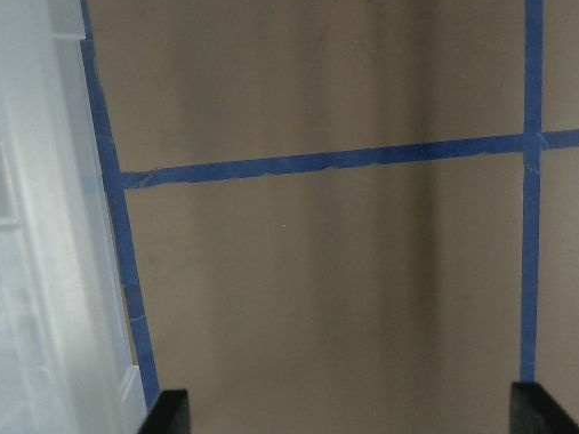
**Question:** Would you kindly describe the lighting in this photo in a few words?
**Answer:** Dim, with soft shadows

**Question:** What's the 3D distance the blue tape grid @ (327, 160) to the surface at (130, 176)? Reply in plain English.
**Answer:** Between the blue tape grid @ (327, 160) and the surface at (130, 176), the distance is 112 mm.

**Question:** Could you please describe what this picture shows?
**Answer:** A flat brown surface is marked with crossing lines of blue tape, with a whitish translucent plastic object along the left edge and dark gripper tips at the bottom.

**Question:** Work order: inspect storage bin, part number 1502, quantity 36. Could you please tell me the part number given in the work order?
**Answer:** The part number is 1502.

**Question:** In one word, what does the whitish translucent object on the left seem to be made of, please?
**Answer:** Plastic

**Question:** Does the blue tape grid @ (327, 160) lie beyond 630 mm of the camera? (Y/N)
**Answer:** N.

